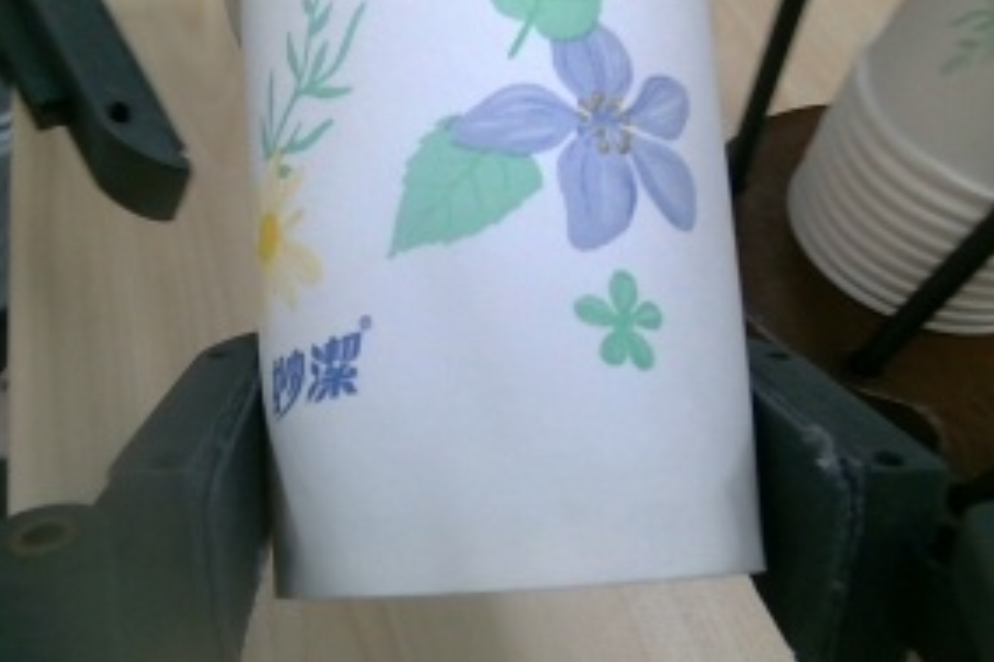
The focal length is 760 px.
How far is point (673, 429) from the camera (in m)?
0.07
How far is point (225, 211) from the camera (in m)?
0.24
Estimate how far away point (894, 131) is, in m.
0.17
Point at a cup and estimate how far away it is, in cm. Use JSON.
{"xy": [509, 271], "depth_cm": 6.3}
